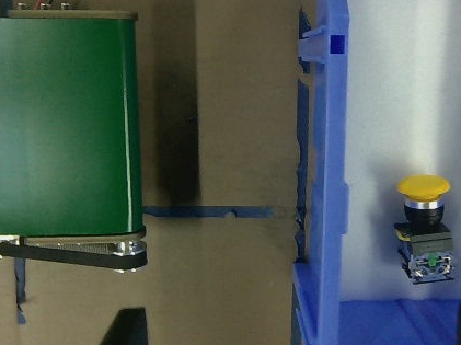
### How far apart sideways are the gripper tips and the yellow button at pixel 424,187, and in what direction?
Right: 4.3 inches

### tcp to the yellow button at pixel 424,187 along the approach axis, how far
8.9 inches

